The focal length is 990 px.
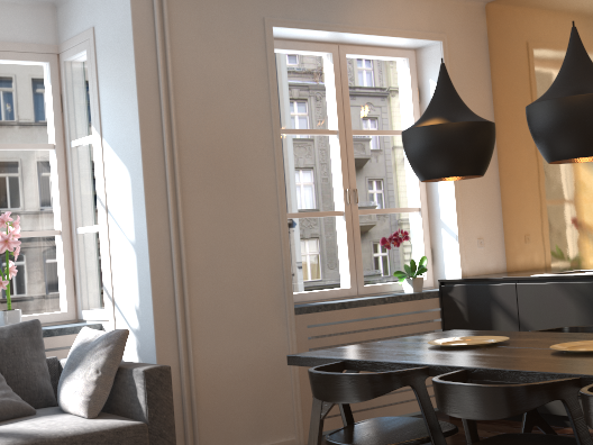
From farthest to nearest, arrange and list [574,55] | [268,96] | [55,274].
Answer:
[55,274] > [268,96] > [574,55]

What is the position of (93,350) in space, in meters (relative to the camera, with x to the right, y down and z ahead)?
(-0.99, 0.62, 4.79)

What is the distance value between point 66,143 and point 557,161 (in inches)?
126

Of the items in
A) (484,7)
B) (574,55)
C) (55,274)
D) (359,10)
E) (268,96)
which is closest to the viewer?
(574,55)

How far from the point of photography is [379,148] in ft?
205

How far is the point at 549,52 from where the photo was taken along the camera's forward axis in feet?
21.9

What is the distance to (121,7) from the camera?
5442mm

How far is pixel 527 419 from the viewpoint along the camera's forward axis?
15.9ft

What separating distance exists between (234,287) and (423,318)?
1495mm

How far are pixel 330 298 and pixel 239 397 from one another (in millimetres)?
1055

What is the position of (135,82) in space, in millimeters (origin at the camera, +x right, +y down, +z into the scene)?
(-875, -758, 5356)

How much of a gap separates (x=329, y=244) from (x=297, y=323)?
5458cm

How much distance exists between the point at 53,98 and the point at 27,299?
49163mm

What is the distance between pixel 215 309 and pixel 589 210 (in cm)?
258

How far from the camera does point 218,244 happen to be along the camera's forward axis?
18.4 feet

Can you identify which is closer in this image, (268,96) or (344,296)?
(268,96)

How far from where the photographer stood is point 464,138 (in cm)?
425

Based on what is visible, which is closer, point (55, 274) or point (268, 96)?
point (268, 96)

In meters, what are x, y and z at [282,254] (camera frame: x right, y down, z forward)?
(-0.08, 0.19, 5.85)

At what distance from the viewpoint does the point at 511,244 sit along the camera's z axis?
7008 millimetres

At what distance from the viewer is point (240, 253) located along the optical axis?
5.69 metres

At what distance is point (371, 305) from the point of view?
6.25 m

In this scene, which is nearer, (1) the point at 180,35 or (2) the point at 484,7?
(1) the point at 180,35
